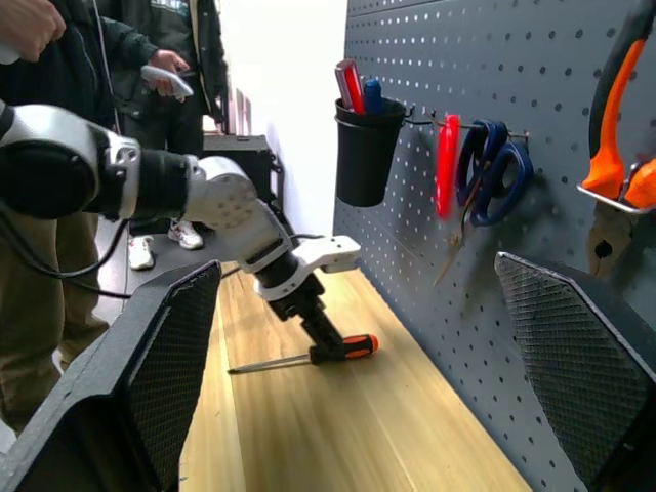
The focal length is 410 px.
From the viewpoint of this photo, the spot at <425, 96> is 17.5 inches away.
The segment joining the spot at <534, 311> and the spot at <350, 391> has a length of 14.8 inches.
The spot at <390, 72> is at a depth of 20.4 inches.
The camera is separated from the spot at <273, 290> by 16.4 inches.
